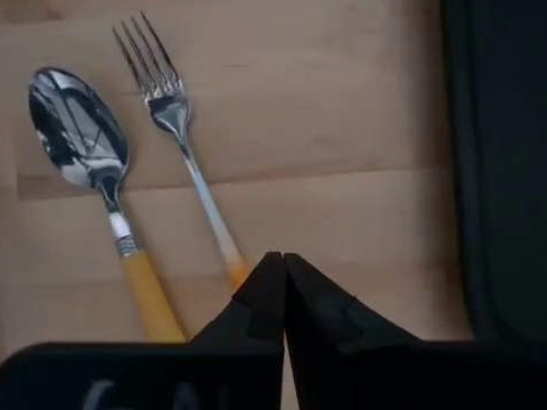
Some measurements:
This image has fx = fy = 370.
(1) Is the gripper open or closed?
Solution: It looks closed.
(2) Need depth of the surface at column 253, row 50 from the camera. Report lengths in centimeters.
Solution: about 19.0 cm
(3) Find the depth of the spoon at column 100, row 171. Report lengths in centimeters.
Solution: about 18.8 cm
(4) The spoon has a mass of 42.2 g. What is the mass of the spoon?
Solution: 42.2 g
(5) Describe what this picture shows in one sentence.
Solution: A spoon and a fork with yellow-orange on their handles lie on a brown surface, with a dark gripper at the bottom and a black object along the right edge.
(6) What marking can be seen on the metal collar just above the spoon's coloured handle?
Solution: It has a band of fine ridges or rings.
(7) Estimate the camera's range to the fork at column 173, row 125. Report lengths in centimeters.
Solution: about 19.0 cm
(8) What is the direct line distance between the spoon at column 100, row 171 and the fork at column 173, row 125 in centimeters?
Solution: about 4.5 cm
